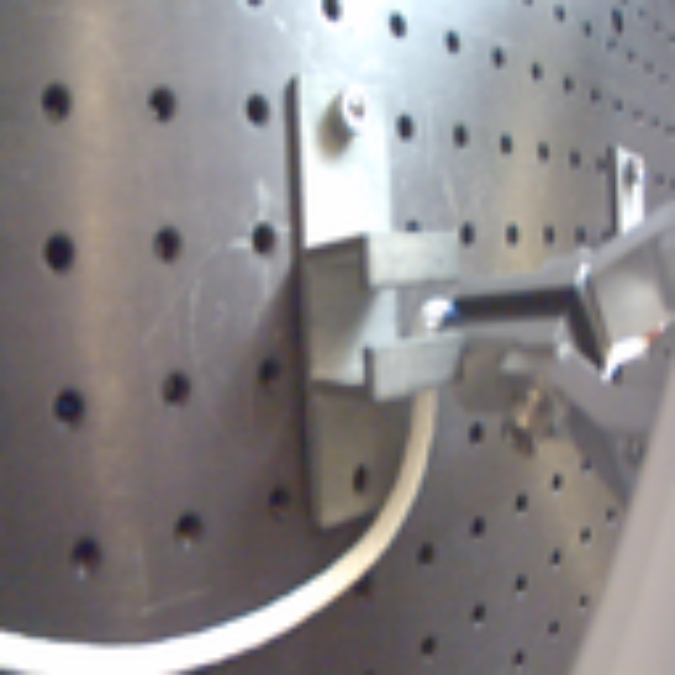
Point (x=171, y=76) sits 11.8 cm from the camera.
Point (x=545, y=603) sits 20.7 cm from the camera.
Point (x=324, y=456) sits 14.0 cm from the camera.
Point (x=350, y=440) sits 14.5 cm from the camera.
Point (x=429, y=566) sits 16.7 cm from the camera.
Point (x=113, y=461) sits 11.2 cm from the camera.
